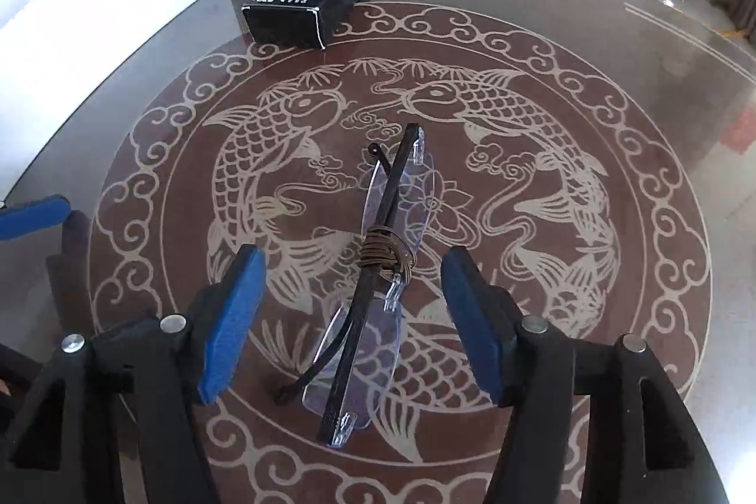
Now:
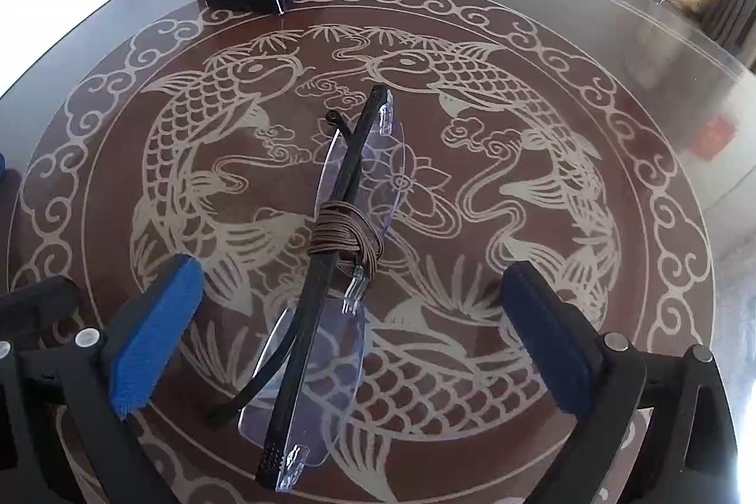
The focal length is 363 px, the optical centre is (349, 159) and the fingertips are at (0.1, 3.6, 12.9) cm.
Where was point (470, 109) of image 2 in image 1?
[491, 136]
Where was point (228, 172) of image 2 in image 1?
[288, 197]
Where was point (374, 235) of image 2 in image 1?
[409, 249]
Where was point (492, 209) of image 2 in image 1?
[507, 224]
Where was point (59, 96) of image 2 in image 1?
[122, 127]
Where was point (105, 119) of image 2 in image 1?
[172, 149]
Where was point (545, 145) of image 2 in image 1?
[556, 165]
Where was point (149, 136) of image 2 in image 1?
[215, 166]
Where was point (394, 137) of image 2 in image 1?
[425, 164]
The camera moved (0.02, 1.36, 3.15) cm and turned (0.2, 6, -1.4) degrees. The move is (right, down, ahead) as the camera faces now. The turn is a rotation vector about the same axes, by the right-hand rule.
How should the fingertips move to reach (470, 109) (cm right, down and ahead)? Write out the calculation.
In image 1: (491, 136)
Lens distortion: small
With the camera's turn undone = (491, 136) rotated by (-0.2, -6, 1.4) degrees = (449, 141)
Disparity in y = 141 - 109 = 32 px
Pixels from centre = 141 - 159 = -18 px
Depth = (focal length * move down - pixels from centre * move ahead) / disparity = (363 * 1.36 - (-18) * 3.15) / 32 = (493.68 - (-56.7)) / 32 = 550.38 / 32 = 17.2 cm
Right of the camera ≈ 6.0 cm
Down from the camera ≈ -2.5 cm
From the fingertips = (right, down, depth) - fingertips = (6.0, -2.5, 17.2) - (0.1, 3.6, 12.9) = (5.9, -6.1, 4.3) cm
Between the fingers? no
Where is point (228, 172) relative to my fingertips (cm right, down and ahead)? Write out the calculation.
In image 1: (288, 197)
Lens distortion: small
With the camera's turn undone = (288, 197) rotated by (-0.2, -6, 1.4) degrees = (247, 197)
Disparity in y = 197 - 172 = 25 px
Pixels from centre = 197 - 159 = 38 px
Depth = (focal length * move down - pixels from centre * move ahead) / disparity = (363 * 1.36 - 38 * 3.15) / 25 = (493.68 - 119.7) / 25 = 373.98 / 25 = 15.0 cm
Right of the camera ≈ -5.2 cm
Down from the camera ≈ 0.6 cm
From the fingertips = (right, down, depth) - fingertips = (-5.2, 0.6, 15.0) - (0.1, 3.6, 12.9) = (-5.3, -3.0, 2.1) cm
Between the fingers? no
